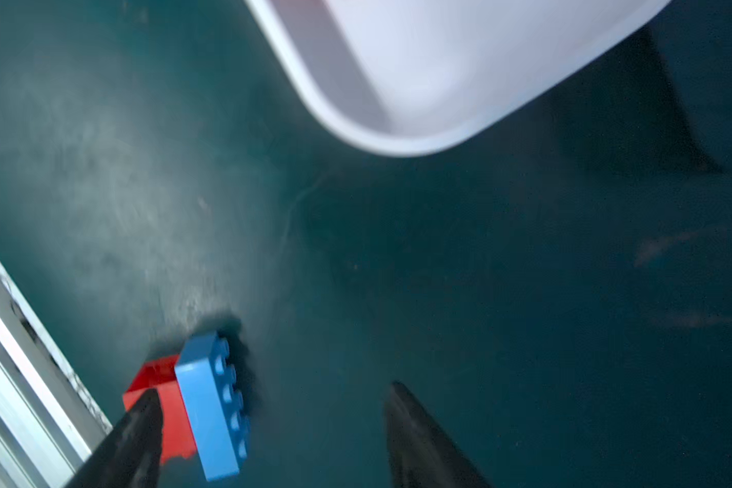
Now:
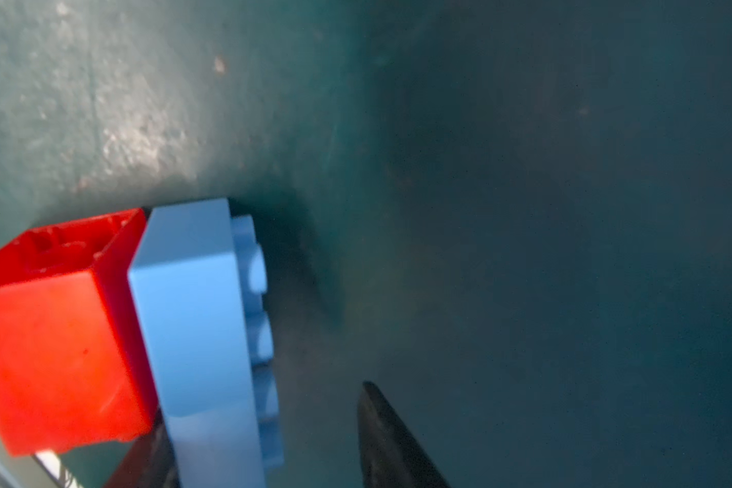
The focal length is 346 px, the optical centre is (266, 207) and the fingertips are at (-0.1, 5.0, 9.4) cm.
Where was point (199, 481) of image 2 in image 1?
[209, 463]
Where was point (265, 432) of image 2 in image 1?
[239, 435]
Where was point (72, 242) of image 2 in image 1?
[164, 369]
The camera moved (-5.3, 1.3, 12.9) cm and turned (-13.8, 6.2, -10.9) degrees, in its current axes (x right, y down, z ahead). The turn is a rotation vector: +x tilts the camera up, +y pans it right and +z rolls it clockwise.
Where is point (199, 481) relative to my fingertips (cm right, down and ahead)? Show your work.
In image 1: (209, 463)
Lens distortion: small, but non-square pixels can throw off triangulation
Depth by eye ≈ 7.5 cm
Right of the camera ≈ -1.5 cm
Down from the camera ≈ 5.6 cm
From the fingertips = (right, down, depth) - fingertips = (-1.5, 5.6, 7.5) - (-0.1, 5.0, 9.4) = (-1.4, 0.6, -1.9) cm
If I closed now, would that point be between the fingertips? yes
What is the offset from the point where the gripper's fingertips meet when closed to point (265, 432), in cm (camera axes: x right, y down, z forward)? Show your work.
In image 1: (239, 435)
Lens distortion: small, but non-square pixels can throw off triangulation
Depth by eye ≈ 7.8 cm
Right of the camera ≈ 0.0 cm
Down from the camera ≈ 4.8 cm
From the fingertips = (right, down, depth) - fingertips = (0.0, 4.8, 7.8) - (-0.1, 5.0, 9.4) = (0.1, -0.2, -1.6) cm
If I closed now, would that point be between the fingertips? maybe
